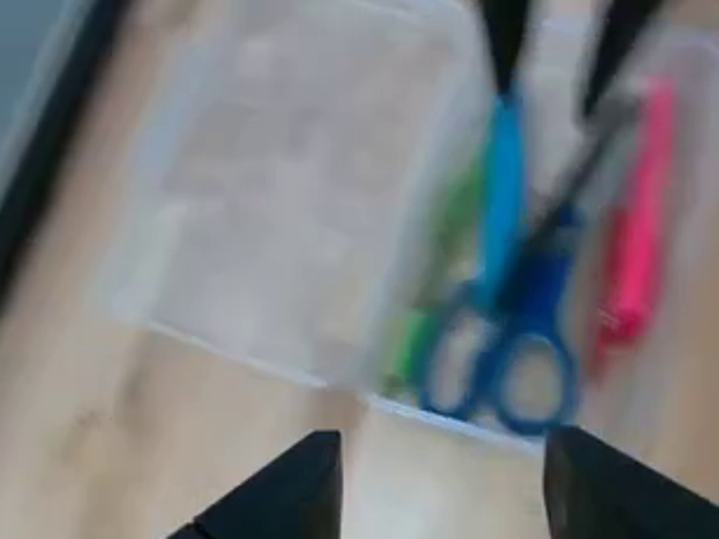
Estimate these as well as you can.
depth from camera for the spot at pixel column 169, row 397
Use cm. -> 39.1 centimetres
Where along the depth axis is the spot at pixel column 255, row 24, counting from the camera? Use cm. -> 47.3 centimetres
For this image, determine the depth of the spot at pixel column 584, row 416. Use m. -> 0.334 metres
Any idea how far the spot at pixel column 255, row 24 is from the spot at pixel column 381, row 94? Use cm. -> 10.1 centimetres
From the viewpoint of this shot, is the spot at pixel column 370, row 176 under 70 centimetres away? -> yes
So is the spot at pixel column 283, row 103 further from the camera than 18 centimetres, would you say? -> yes
